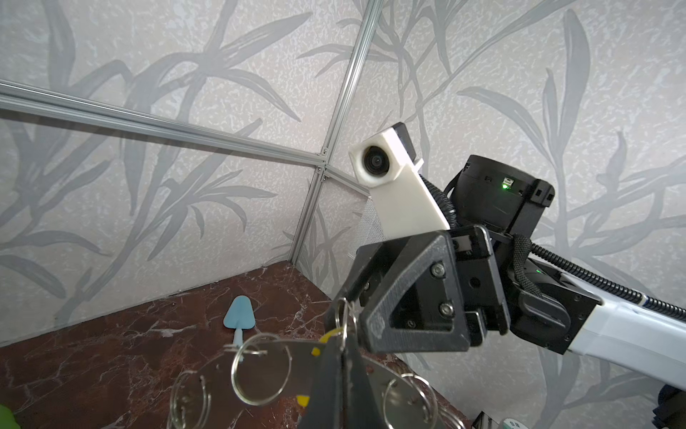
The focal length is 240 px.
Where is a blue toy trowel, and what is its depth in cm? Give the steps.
Position in the image: (239, 319)
Endpoints: (227, 313), (253, 327)
Apparent size = √((253 - 227)² + (327 - 313)²) = 30 px
Actual size ≈ 7.4 cm
Depth = focal length × actual size / apparent size = 240 × 7.4 / 30 = 59.2 cm
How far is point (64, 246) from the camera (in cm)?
43.0
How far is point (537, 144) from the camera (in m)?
0.547
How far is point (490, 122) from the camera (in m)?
0.594
